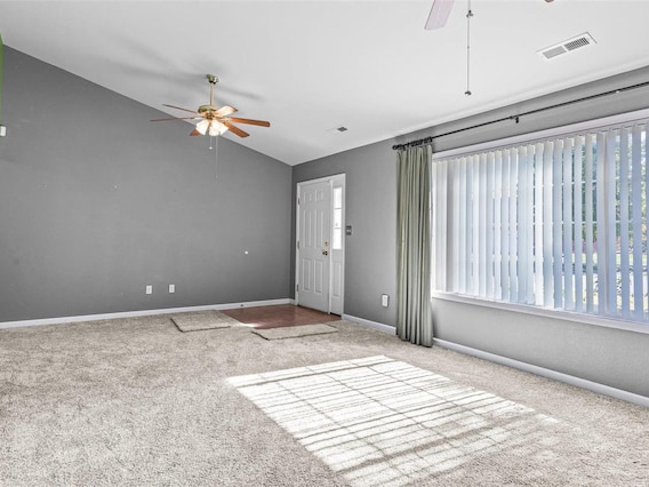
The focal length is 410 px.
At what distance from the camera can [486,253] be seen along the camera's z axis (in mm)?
4246

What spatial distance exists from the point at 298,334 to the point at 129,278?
285 centimetres

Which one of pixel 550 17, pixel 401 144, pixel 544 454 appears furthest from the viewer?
pixel 401 144

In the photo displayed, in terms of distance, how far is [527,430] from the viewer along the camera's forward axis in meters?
2.63

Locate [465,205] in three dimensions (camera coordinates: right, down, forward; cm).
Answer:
(153, -41, 446)

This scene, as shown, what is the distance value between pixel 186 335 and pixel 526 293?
3866 mm

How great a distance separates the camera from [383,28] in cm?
335

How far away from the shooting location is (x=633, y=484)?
2.04 metres

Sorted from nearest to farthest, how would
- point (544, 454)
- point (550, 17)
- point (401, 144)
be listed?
point (544, 454), point (550, 17), point (401, 144)

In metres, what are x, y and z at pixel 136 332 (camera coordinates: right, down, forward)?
(-2.38, 1.12, 5.26)

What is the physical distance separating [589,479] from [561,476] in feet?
0.42

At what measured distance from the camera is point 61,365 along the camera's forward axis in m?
3.86

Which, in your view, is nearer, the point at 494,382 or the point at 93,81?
the point at 494,382

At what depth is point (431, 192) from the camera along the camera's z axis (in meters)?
4.81

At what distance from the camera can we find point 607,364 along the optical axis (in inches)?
129

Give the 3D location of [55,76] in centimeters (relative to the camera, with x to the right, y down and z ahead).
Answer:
(-366, -228, 567)

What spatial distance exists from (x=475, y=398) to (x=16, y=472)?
9.58 feet

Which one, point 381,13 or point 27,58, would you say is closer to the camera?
point 381,13

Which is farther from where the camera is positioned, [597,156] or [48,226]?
[48,226]

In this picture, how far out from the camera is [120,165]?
20.3 feet

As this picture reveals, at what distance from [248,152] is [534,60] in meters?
5.05

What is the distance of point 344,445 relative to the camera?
2.42 meters

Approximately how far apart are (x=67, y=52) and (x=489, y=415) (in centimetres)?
601
